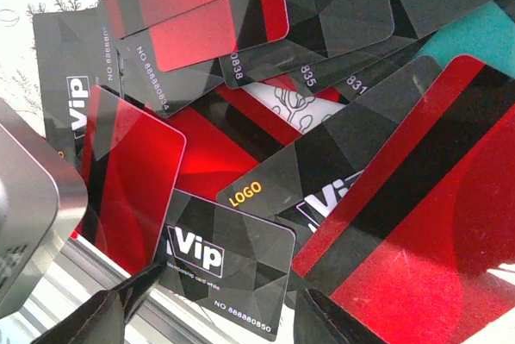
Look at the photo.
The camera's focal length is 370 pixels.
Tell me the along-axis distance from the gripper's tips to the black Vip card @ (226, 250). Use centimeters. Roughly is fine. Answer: 5 cm
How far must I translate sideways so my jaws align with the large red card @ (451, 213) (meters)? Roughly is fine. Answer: Right 0.07 m
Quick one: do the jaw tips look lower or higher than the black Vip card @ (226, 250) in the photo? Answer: Lower
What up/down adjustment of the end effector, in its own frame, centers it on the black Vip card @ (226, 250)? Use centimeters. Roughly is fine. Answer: Down 2 cm
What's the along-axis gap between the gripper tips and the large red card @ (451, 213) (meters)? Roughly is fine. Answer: 0.02 m
